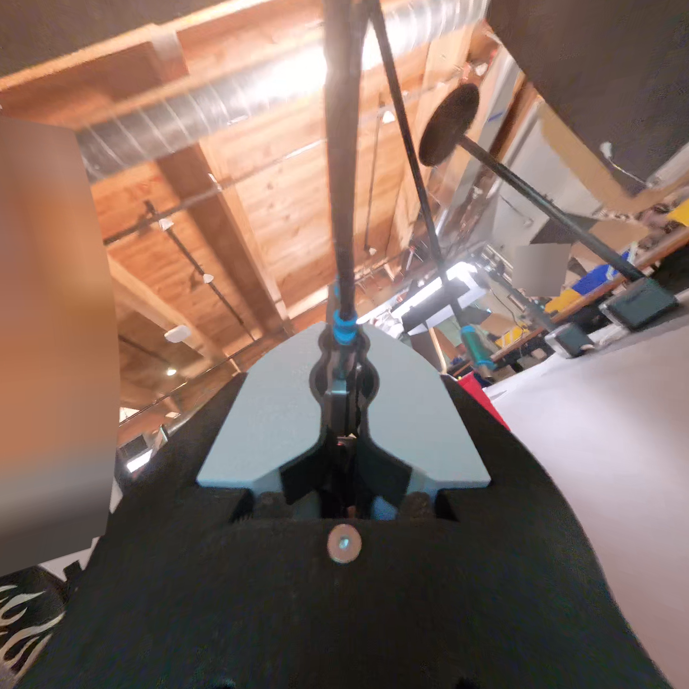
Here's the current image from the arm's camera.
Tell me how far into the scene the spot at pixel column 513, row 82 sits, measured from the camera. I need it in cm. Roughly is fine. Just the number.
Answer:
280
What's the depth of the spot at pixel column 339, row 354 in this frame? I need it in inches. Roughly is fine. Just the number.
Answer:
5
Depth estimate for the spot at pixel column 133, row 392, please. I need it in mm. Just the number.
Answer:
4291
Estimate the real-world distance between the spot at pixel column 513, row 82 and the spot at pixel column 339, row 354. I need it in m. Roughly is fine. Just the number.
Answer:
4.04
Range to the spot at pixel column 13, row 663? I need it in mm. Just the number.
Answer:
210
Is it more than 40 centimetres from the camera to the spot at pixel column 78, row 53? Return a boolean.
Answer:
True
